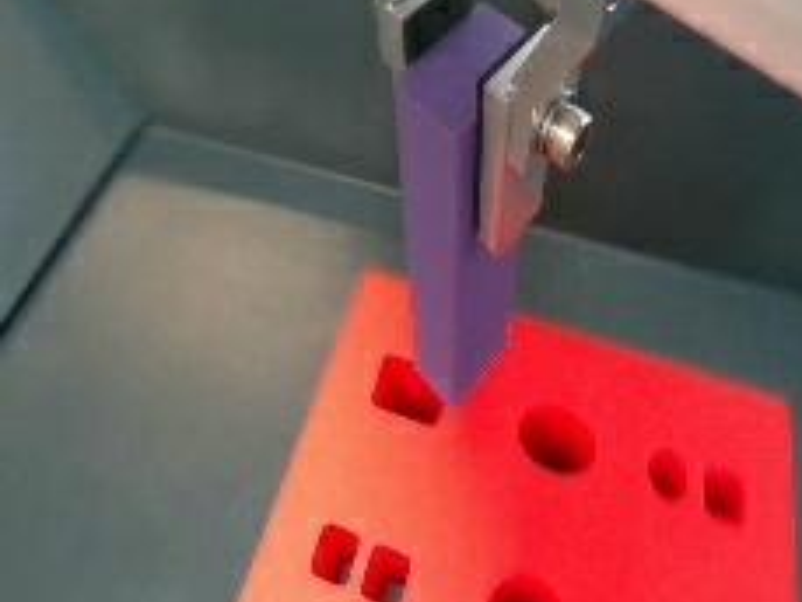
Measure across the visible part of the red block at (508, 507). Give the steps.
Physical span ≈ 23.9 cm
Endpoints: (274, 507), (793, 507)
Span in pixels = 793 - 274 = 519 px
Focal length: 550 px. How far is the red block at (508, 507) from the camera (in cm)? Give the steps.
Depth = focal length · physical span / span in pixels = 550 · 23.9 / 519 = 25.3 cm
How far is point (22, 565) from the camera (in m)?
0.298
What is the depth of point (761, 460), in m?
0.257
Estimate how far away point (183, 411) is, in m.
0.337
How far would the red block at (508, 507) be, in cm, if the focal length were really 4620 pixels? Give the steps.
Depth = focal length · physical span / span in pixels = 4620 · 23.9 / 519 = 212.8 cm
